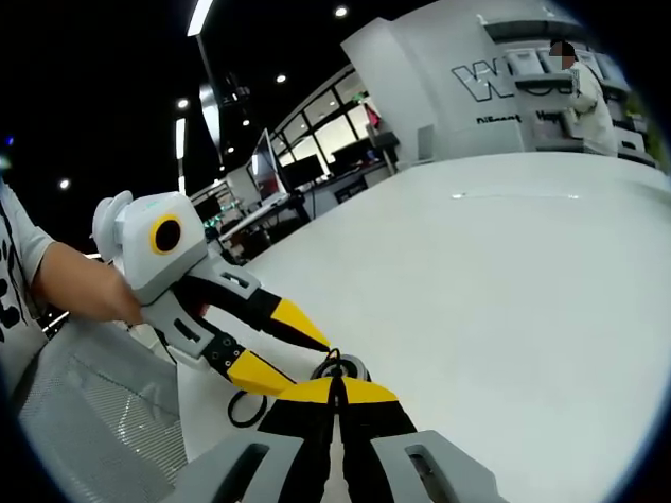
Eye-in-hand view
pixel (x=433, y=304) z-depth:
183 mm
pixel (x=512, y=162) z-depth:
508 mm
pixel (x=440, y=415) z-depth:
94 mm
pixel (x=161, y=272) z-depth:
117 mm
pixel (x=433, y=300) z-depth:
187 mm
